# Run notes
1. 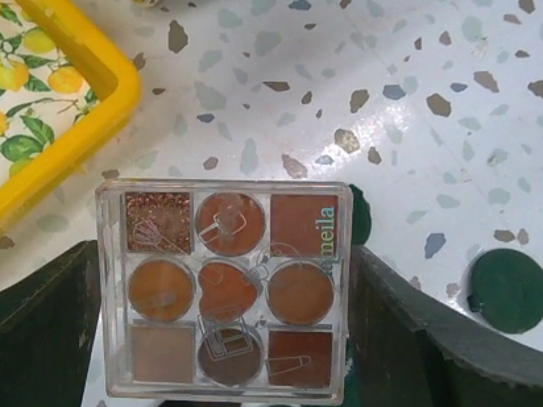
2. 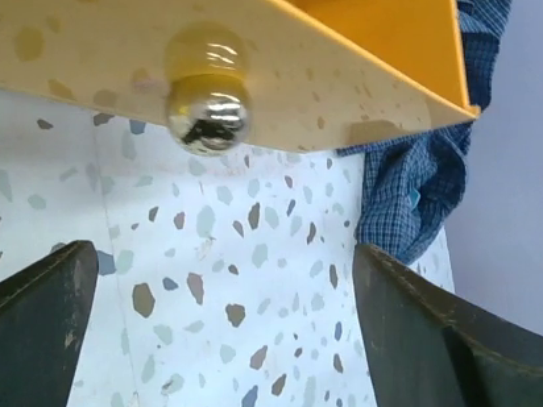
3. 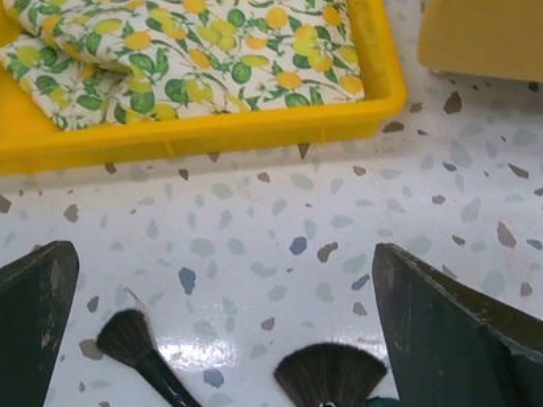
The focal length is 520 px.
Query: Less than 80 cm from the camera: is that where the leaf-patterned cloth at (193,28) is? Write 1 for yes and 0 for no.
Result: 1
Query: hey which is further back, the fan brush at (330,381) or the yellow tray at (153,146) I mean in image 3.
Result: The yellow tray
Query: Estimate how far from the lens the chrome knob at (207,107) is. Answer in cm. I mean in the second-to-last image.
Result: 12.7 cm
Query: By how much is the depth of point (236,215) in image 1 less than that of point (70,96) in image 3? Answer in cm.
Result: 32.0 cm
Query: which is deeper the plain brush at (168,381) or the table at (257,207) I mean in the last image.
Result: The table
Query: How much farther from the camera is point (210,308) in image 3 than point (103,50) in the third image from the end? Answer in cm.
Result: 10.3 cm
